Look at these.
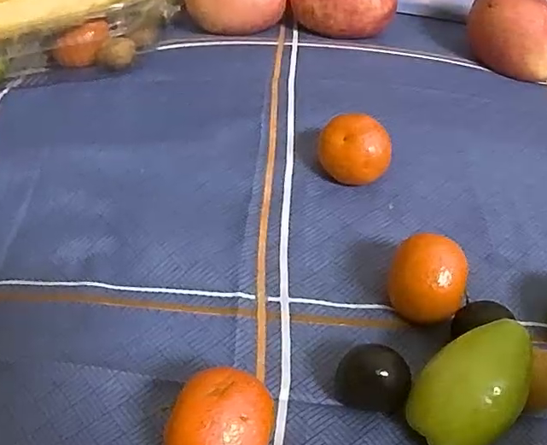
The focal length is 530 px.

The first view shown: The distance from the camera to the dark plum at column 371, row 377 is 173 millimeters.
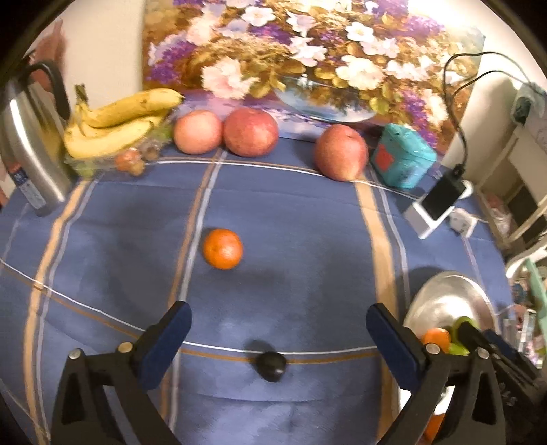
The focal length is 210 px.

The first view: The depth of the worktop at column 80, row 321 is 209 millimeters.
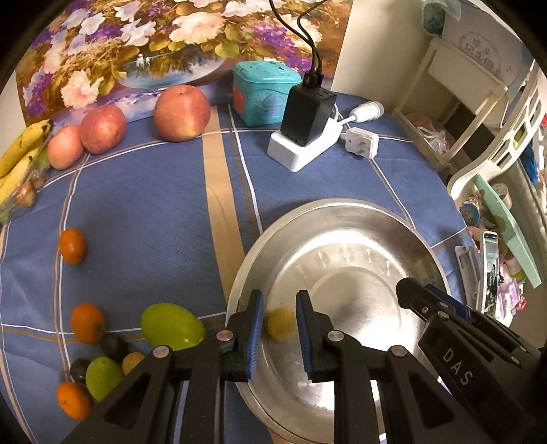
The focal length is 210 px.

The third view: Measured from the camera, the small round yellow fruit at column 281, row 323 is 151 millimeters away.
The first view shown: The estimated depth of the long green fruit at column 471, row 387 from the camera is 156 millimeters.
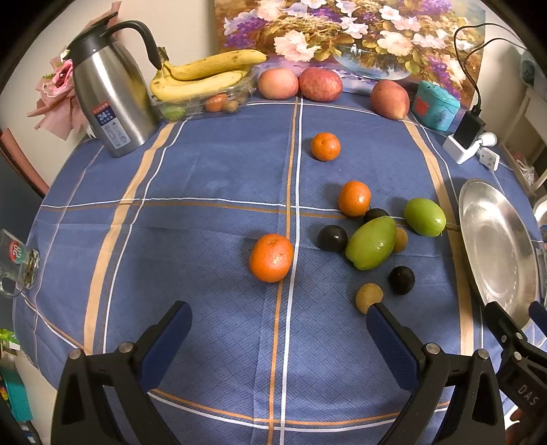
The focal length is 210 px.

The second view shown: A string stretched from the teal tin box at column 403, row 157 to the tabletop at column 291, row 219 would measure 195 millimeters.
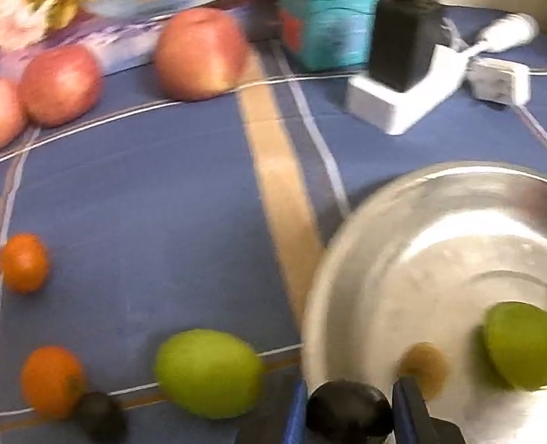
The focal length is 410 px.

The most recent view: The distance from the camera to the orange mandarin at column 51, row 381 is 163 millimeters.
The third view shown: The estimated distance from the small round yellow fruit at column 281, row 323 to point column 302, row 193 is 140 millimeters.
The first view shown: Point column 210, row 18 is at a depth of 368 millimeters.
